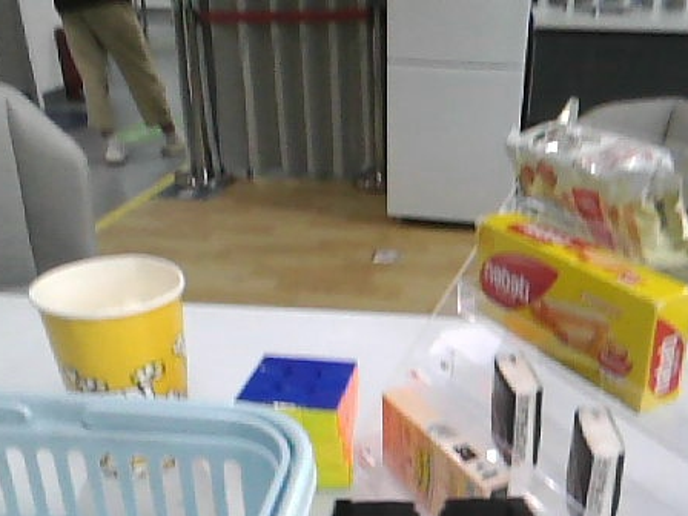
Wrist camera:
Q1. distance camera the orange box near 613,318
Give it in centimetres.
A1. It's 50.8 centimetres away.

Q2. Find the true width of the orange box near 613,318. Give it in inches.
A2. Approximately 3.4 inches.

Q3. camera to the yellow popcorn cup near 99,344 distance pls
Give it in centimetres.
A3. Looks like 59.0 centimetres.

